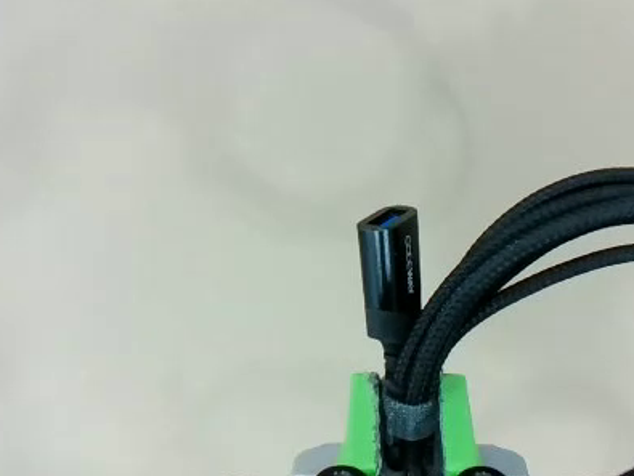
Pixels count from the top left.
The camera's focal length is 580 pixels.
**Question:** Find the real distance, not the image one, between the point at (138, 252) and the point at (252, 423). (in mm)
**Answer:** 127 mm.

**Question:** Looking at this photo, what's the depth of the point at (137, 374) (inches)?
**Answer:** 14.0 in.

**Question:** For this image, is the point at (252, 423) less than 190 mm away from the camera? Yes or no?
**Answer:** No.

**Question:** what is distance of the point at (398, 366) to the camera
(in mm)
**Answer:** 129 mm.

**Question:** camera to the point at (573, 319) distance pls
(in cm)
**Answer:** 30.8 cm.

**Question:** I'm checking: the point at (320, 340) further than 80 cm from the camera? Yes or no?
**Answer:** No.

